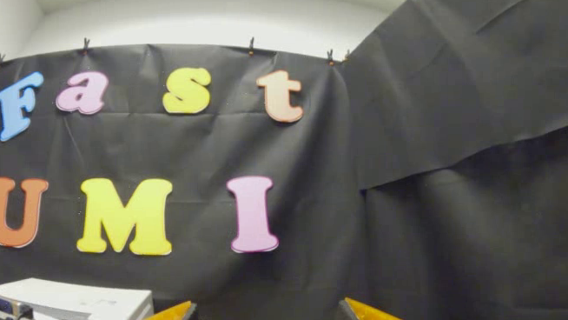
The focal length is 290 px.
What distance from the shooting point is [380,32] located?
3.449 ft

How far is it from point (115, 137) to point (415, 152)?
1083 mm

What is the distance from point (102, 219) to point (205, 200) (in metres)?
0.39

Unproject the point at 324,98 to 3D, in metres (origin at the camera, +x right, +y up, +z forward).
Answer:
(0.187, 0.321, 1.254)

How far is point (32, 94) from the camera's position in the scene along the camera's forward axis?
813 millimetres

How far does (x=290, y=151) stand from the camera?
110.2 centimetres

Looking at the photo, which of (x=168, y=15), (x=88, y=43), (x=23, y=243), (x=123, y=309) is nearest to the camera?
(x=123, y=309)

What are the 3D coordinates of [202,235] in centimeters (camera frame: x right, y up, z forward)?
(-28.1, -29.3, 90.9)

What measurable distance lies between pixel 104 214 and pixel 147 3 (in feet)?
5.59

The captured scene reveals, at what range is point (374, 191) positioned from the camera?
1.03m

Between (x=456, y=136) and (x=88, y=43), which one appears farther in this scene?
(x=88, y=43)

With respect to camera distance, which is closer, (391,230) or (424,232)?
(424,232)

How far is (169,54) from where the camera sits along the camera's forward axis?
1.18m

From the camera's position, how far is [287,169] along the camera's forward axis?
3.502ft

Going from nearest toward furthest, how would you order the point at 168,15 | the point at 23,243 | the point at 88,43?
the point at 23,243 → the point at 88,43 → the point at 168,15

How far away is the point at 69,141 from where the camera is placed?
0.87 metres

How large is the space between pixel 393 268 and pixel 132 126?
1147 mm

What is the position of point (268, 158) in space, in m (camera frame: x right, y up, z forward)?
(-0.058, 0.006, 1.082)

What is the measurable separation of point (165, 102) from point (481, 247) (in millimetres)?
1233

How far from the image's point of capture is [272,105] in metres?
1.18

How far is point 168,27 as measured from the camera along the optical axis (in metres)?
1.41

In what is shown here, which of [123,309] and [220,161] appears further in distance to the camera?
[220,161]

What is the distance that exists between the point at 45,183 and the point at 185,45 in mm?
950
